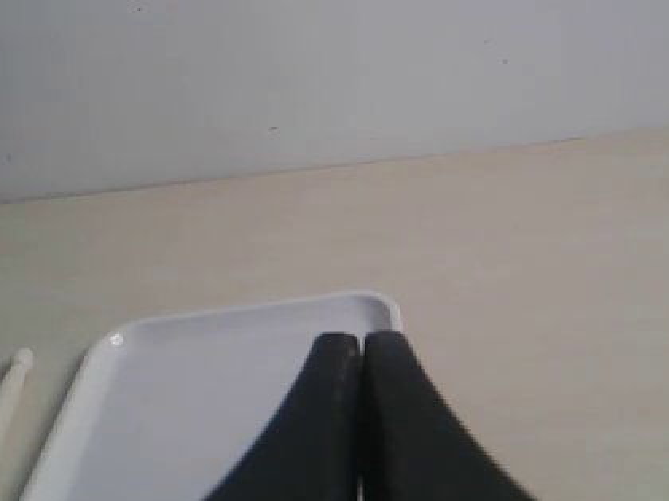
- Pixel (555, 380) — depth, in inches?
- Looks like 16.5 in.
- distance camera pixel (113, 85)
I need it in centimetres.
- 67.3 cm, roughly.
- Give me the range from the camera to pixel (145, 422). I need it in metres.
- Maybe 0.443 m.
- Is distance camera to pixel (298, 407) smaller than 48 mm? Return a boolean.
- false
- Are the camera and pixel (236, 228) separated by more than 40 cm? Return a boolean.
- true
